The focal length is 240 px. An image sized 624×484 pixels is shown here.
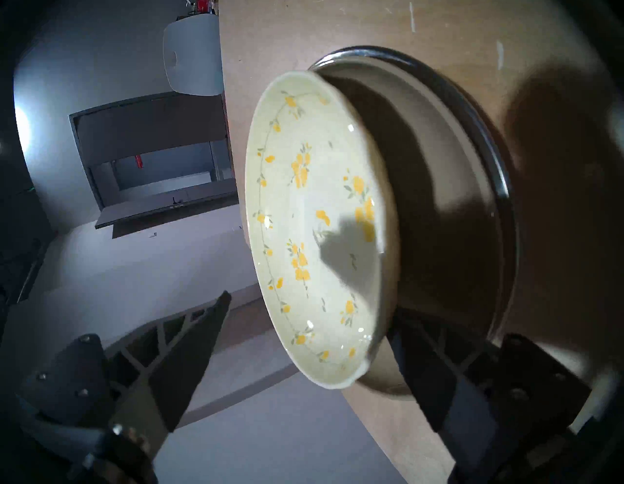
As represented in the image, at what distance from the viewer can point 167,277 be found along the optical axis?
6.293 ft

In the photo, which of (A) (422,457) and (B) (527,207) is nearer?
(B) (527,207)

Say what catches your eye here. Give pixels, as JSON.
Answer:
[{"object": "matte olive-tan plate", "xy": [439, 220]}, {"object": "mirror-rimmed steel plate", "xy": [506, 189]}, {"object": "glossy floral plate", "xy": [314, 230]}]

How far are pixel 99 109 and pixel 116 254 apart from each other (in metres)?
1.944

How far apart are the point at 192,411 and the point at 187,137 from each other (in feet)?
11.274

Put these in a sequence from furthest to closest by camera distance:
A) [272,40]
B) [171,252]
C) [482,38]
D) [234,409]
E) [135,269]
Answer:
[171,252] → [135,269] → [234,409] → [272,40] → [482,38]

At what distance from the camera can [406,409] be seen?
203mm

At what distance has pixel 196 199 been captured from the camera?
10.411 ft

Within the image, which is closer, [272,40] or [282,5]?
[282,5]

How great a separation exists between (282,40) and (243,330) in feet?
5.933

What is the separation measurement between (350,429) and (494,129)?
1.362m

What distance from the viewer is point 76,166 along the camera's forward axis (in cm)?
272.5

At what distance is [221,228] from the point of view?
2.919 m

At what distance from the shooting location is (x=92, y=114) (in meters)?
2.503

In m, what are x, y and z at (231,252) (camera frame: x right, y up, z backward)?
(-0.714, -0.111, -2.217)

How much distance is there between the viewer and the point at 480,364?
0.063 m

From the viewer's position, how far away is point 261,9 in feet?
0.731

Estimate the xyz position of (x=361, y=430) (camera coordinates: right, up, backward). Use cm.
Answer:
(26.4, -92.3, -103.4)
